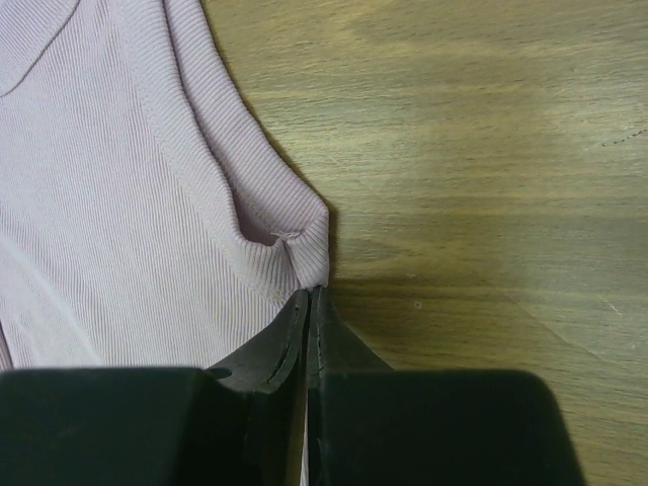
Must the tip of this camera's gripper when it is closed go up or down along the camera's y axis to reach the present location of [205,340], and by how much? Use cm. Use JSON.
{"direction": "down", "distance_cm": 2.4}

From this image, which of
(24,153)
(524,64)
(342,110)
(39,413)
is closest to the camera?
(39,413)

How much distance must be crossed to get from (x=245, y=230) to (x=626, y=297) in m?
0.128

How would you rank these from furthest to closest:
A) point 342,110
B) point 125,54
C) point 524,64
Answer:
point 125,54 > point 342,110 > point 524,64

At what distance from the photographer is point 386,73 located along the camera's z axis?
126 mm

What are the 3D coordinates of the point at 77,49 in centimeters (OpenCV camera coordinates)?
(-10.5, -8.3, 16.8)

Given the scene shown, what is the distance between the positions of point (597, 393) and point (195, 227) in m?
0.157

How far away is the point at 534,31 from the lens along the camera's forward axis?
0.109m

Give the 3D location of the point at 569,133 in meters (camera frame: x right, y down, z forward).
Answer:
(0.069, -0.032, 0.112)

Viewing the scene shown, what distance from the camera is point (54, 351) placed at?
229mm

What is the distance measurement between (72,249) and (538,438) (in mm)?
222

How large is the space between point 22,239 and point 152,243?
91 mm

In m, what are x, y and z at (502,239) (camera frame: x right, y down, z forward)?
(0.056, -0.002, 0.125)

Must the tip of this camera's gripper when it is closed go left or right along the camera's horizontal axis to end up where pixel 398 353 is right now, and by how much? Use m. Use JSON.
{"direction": "right", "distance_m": 0.032}

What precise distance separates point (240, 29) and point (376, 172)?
70 mm

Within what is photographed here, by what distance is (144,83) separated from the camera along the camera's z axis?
6.22 inches

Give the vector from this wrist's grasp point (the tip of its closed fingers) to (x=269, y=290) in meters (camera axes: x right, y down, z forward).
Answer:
(-0.017, -0.002, 0.010)

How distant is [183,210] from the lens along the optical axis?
168mm

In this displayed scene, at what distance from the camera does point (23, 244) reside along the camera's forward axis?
212 mm

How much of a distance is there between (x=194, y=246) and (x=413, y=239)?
92 millimetres

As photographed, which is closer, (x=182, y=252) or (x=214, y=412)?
(x=214, y=412)

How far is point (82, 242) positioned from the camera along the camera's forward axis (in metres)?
0.195

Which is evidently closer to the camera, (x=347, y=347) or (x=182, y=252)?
(x=347, y=347)

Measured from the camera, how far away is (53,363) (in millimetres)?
232

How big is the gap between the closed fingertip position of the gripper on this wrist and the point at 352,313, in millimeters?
17

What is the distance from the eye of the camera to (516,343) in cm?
13.2

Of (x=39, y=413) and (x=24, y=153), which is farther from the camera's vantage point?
(x=24, y=153)
